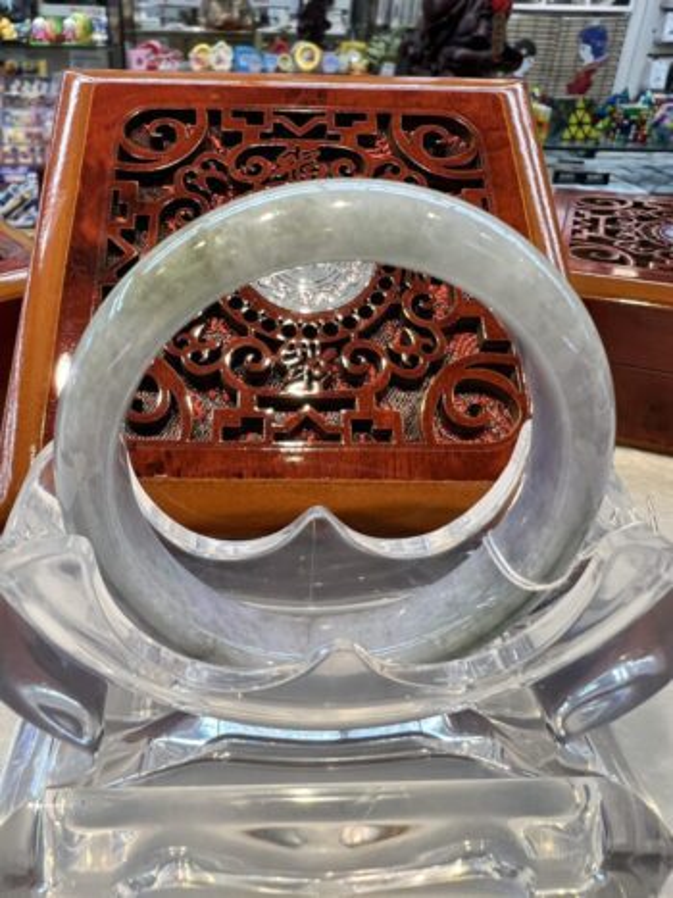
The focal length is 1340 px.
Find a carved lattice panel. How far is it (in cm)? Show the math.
Position in the image: (331, 354)
Edge pixels: (127, 124), (500, 439)
Size in pixels = √((500 - 127)² + (439 - 124)²) = 488 px
Physical size ≈ 9.5 cm
Distance = focal length · physical size / size in pixels = 1340 · 9.5 / 488 = 26.1 cm
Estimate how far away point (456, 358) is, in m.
0.259
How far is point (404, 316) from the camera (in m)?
0.264
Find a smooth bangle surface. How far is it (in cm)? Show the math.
Position in the image: (310, 241)
Edge pixels: (56, 456), (606, 379)
Size in pixels = √((606 - 56)² + (456 - 379)²) = 555 px
Physical size ≈ 7.4 cm
Distance = focal length · physical size / size in pixels = 1340 · 7.4 / 555 = 17.9 cm
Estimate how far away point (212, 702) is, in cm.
18.6
